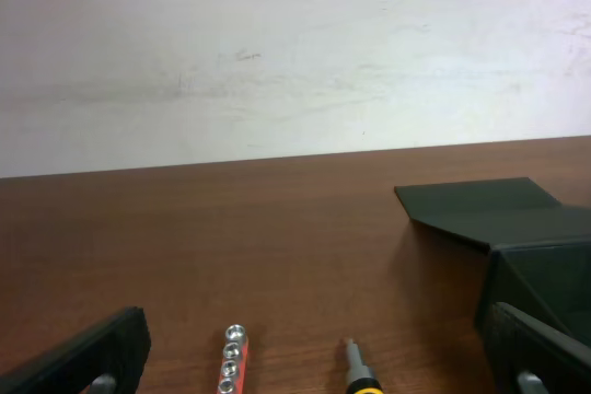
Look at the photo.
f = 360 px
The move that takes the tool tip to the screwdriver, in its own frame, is 27 millimeters to the right, 143 millimeters down and 91 millimeters forward.
